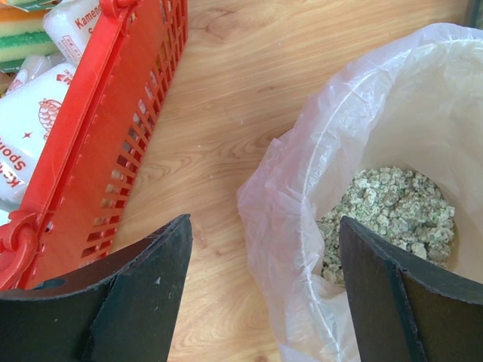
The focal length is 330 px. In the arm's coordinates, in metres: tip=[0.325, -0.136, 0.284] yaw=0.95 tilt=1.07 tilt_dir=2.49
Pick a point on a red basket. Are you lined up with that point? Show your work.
Red basket: pixel (56, 237)
Spot straight below the gripper: (257, 228)
Gap right in the picture ≈ -0.133 m
Gap up in the picture ≈ -0.008 m
Picture right, in the arm's axes = (cos(yaw), sin(yaw)) = (cos(0.95), sin(0.95)) = (0.582, 0.813)
Picture up, in the arm's axes = (-sin(yaw), cos(yaw)) = (-0.813, 0.582)
Move = gap right × picture right + gap up × picture up = -0.133 × (0.582, 0.813) + (-0.008) × (-0.813, 0.582) = (-0.071, -0.113) m
New position = tip + move = (0.325, -0.136) + (-0.071, -0.113) = (0.254, -0.249) m
Length of the move = √((-0.071)² + (-0.113)²) = 0.133 m
Lined up (within 0.02 m)? 0.133 ≥ 0.02, so no
